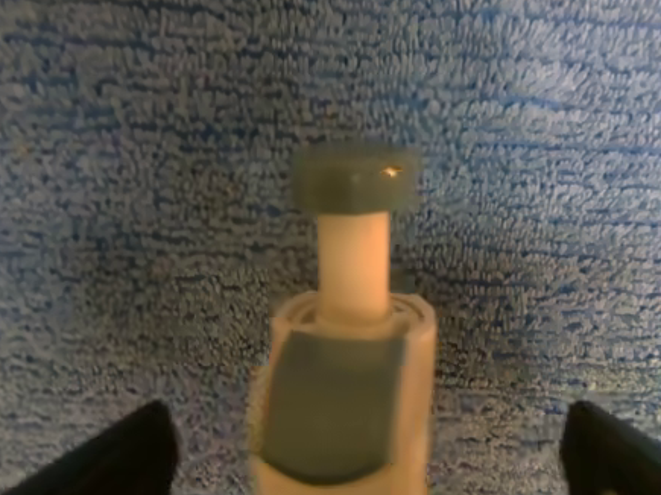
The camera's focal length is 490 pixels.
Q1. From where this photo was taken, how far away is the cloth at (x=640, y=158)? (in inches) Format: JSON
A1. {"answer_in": 4}

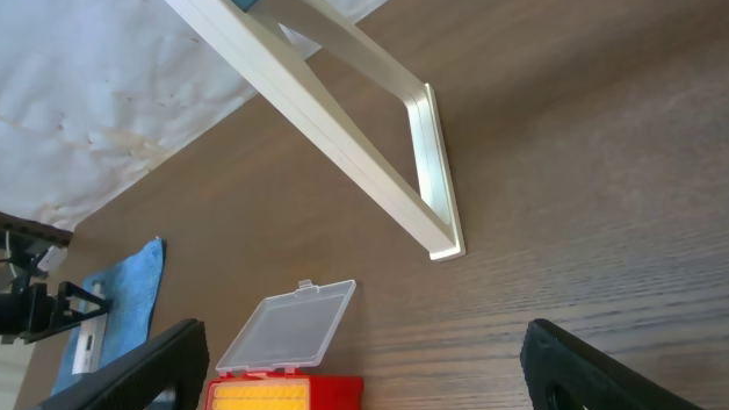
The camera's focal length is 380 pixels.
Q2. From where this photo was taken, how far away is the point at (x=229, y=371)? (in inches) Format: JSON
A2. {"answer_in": 12}

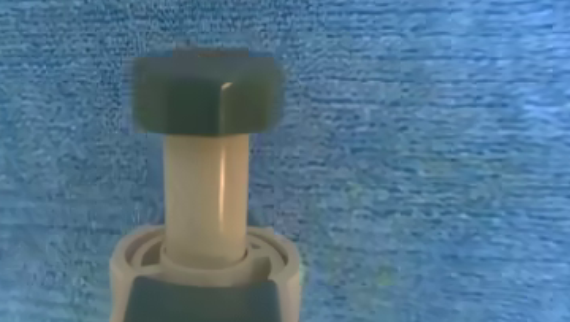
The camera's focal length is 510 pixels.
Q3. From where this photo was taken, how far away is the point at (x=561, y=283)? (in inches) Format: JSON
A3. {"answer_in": 7}

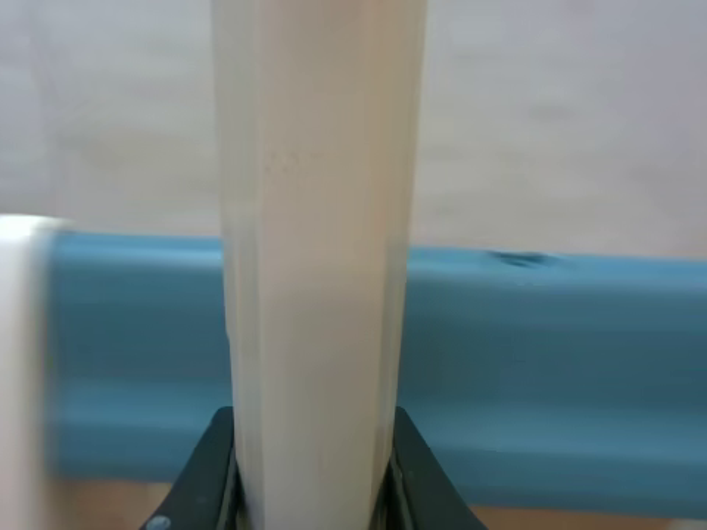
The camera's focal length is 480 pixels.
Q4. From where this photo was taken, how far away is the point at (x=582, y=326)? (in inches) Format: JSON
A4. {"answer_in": 5}

